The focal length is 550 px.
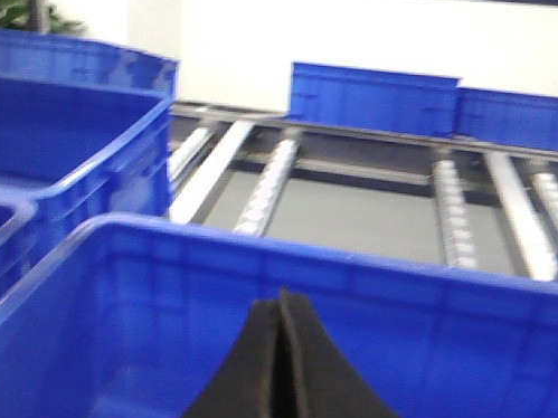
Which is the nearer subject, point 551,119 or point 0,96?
point 0,96

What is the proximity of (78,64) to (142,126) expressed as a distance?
2.901ft

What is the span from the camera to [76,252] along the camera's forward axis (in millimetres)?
405

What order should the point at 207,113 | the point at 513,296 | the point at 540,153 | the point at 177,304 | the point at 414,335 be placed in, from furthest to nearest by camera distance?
the point at 207,113 > the point at 540,153 > the point at 177,304 > the point at 414,335 > the point at 513,296

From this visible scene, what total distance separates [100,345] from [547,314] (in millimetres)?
348

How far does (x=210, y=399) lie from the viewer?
78mm

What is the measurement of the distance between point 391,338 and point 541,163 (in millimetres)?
635

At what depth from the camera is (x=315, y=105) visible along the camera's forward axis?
50.20 inches

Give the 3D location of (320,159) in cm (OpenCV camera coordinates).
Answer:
(7.7, -9.3, 101.2)

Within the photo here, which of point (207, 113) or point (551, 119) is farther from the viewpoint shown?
point (551, 119)

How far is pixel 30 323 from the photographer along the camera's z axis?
14.20 inches

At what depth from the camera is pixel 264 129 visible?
100.6 centimetres

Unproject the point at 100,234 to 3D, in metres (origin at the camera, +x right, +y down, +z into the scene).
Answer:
(-0.140, 0.020, 0.429)

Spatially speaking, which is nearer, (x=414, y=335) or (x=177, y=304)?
(x=414, y=335)

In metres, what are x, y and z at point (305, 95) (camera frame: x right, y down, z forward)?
(0.063, -0.266, 1.273)

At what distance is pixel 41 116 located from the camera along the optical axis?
0.752 metres

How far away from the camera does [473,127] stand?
1473 millimetres

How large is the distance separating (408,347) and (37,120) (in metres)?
0.590

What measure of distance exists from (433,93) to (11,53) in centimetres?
106.5

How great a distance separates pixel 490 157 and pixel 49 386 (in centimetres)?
77.4

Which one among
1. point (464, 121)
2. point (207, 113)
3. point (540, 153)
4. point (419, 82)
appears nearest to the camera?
point (540, 153)

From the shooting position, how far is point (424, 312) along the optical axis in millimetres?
411

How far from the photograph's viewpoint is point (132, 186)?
61.6cm
